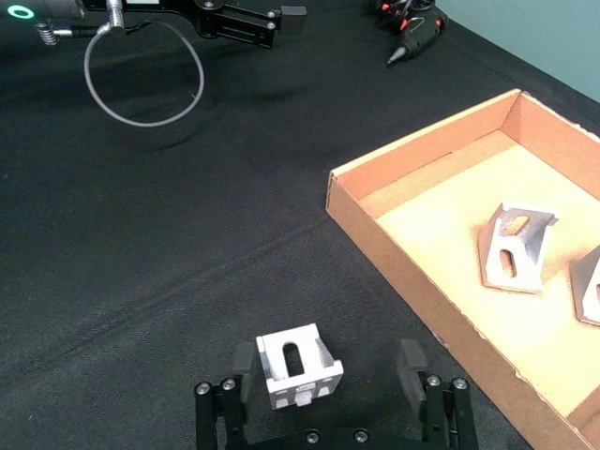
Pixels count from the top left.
1. Need the farther of the small silver-grey metal angle iron at (297, 367) and point (420, 127) from the camera.
point (420, 127)
2. Need the farther of point (337, 292) and point (313, 187) from the camera.
point (313, 187)
3. Need the farther of point (166, 339) and point (433, 134) from the camera.
point (433, 134)
4. Need the farther of point (22, 290) and point (424, 84) from the camera.
point (424, 84)
5. Next, the distance between point (420, 127) and the small silver-grey metal angle iron at (297, 367).
~9.7 inches
